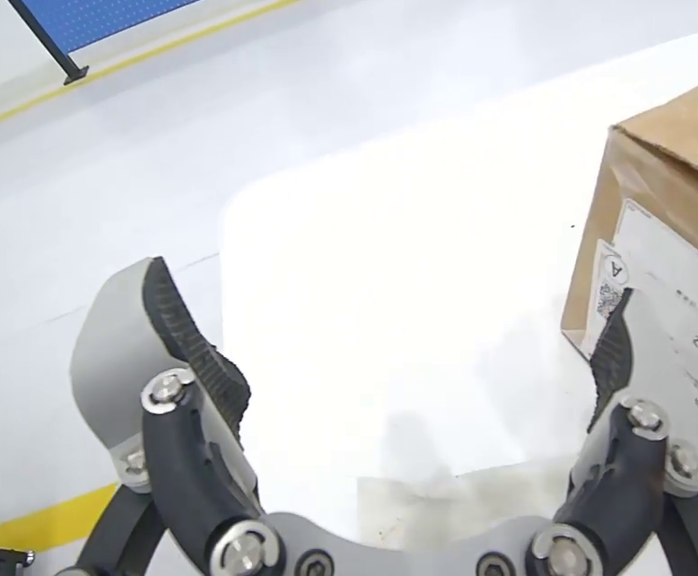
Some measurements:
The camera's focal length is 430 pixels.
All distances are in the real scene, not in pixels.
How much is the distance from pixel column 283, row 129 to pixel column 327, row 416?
1.55 meters
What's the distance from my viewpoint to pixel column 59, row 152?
2.05 meters
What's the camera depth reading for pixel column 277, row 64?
1.97 meters
